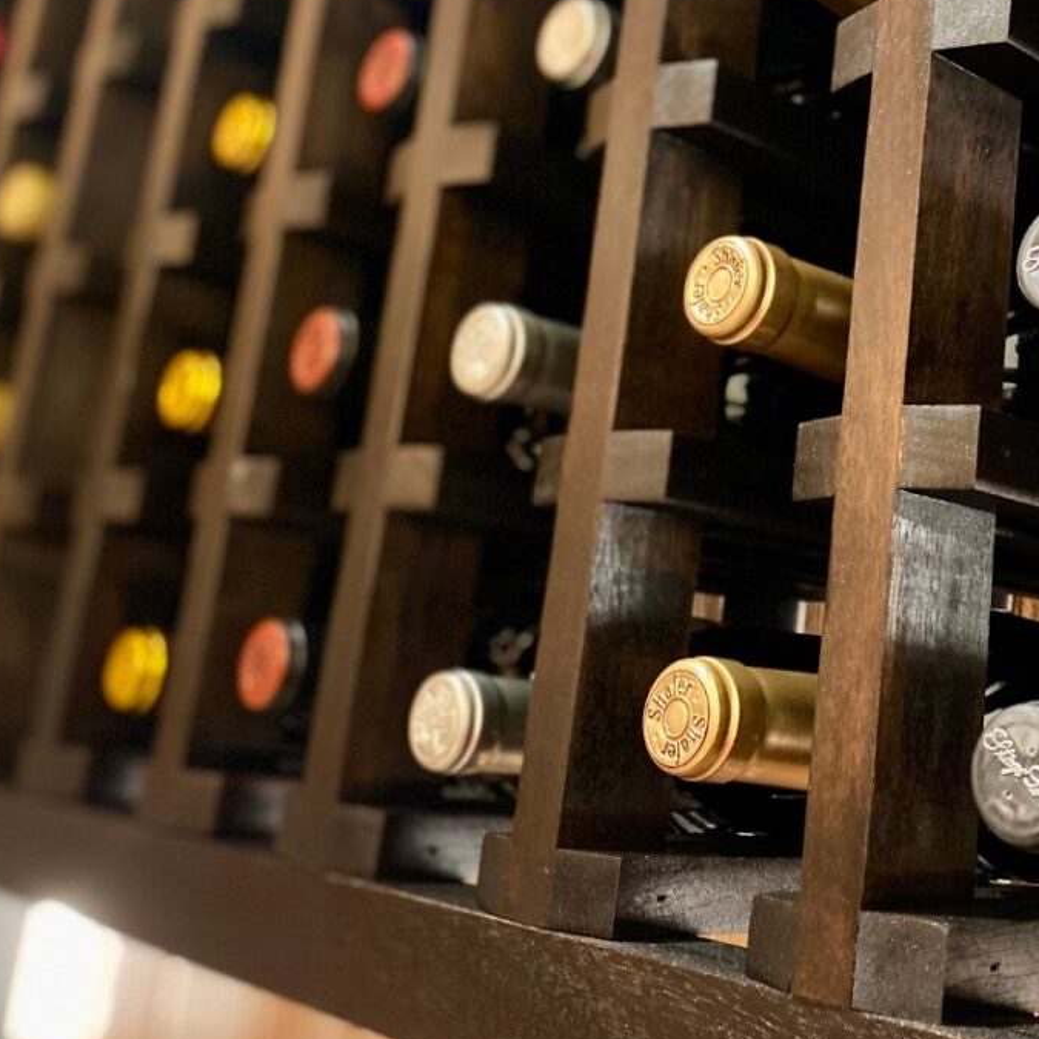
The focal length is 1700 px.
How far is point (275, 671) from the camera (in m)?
0.75
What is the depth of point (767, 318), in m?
0.56
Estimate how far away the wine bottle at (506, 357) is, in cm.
68.0
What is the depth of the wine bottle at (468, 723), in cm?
63.2
